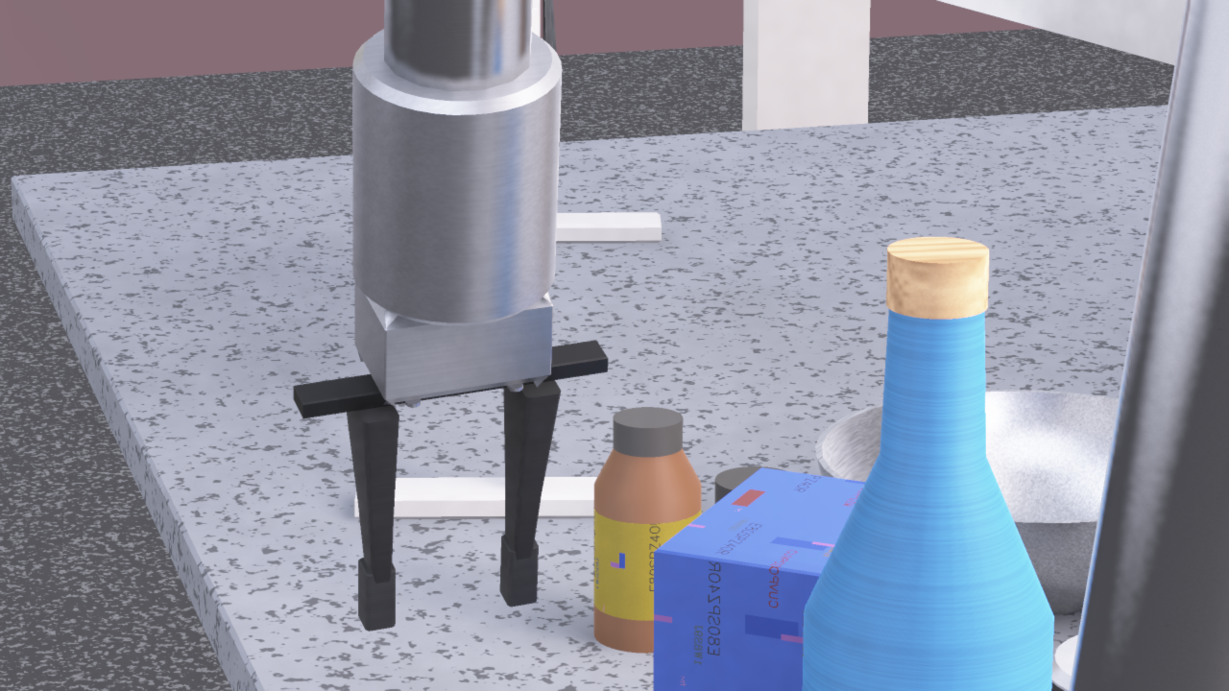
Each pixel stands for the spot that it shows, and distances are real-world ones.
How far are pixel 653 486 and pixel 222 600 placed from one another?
21.4cm

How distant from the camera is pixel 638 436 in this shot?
1.634m

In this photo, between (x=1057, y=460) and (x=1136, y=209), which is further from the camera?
(x=1136, y=209)

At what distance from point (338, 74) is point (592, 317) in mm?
3857

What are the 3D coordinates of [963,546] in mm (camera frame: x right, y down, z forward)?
(103, 60, 1138)

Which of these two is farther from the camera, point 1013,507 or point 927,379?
point 1013,507

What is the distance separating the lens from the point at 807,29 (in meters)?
3.804

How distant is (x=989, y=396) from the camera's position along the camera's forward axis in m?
1.808

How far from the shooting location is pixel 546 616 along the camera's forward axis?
169.6 cm

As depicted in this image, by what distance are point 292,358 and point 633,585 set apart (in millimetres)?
476

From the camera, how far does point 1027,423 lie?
5.933 ft

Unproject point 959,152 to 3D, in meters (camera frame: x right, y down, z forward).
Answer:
(0.227, -0.127, 2.526)

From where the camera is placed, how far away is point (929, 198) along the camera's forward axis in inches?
94.85

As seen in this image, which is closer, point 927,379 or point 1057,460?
point 927,379

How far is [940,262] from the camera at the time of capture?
3.685 feet

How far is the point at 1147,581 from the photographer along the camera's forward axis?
2.971ft

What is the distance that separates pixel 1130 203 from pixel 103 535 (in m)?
1.747

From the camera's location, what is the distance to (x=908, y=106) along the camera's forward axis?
5.759 meters

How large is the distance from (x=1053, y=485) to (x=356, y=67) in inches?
27.94

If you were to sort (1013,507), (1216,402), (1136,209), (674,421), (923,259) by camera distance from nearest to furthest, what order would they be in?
(1216,402), (923,259), (674,421), (1013,507), (1136,209)

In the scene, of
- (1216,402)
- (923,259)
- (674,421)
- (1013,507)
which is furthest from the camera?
(1013,507)

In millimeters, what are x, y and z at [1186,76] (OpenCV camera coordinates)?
(128, -60, 863)

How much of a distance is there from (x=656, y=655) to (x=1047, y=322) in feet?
3.029
